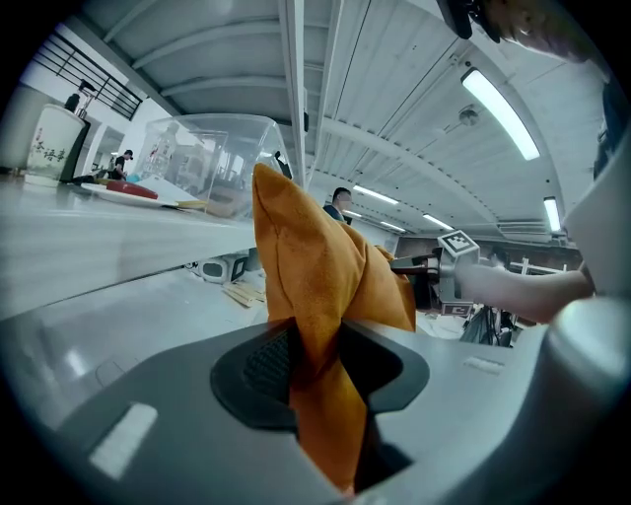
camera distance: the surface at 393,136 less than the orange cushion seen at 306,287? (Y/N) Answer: N
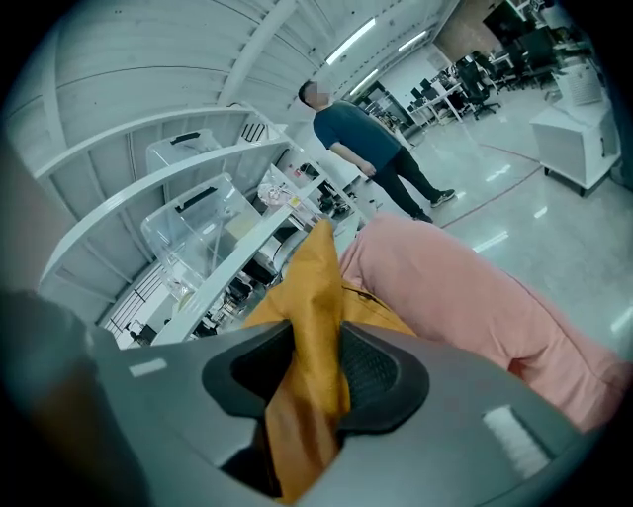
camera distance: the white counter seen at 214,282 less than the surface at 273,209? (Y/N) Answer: Y
